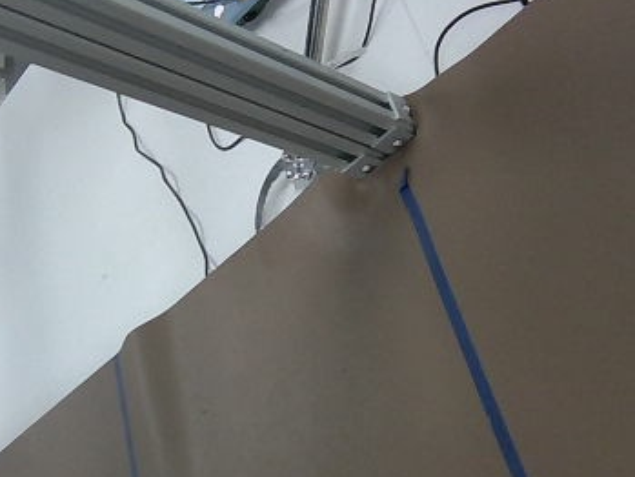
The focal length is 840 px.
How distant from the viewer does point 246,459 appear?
694 millimetres

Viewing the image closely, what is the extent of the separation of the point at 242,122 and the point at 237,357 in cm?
24.8

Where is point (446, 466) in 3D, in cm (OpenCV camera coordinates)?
(8.4, 14.9, 55.4)

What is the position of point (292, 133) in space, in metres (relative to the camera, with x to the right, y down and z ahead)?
(-0.018, -0.072, 0.579)

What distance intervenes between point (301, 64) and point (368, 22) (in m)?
0.311

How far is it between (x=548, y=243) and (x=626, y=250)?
0.051 m

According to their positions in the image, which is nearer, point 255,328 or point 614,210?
point 614,210

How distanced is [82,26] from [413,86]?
1.298ft

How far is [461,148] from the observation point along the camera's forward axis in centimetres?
59.0

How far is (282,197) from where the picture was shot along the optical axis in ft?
2.861

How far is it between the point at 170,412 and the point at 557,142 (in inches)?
17.17

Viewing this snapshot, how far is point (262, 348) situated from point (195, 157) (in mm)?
377

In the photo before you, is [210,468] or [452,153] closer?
[452,153]

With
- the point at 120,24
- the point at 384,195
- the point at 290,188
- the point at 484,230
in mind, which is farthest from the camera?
the point at 290,188

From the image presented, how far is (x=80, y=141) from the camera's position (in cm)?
123.4

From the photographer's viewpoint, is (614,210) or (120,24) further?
(614,210)

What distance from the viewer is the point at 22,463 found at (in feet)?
3.181

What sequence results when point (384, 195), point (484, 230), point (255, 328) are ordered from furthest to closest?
1. point (255, 328)
2. point (384, 195)
3. point (484, 230)

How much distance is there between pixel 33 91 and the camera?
4.551ft

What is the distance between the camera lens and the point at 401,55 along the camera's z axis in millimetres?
796

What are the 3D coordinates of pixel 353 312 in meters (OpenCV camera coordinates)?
(0.027, 0.056, 0.637)

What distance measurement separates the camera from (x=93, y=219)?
1.165 m

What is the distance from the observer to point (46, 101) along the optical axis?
1.346 meters
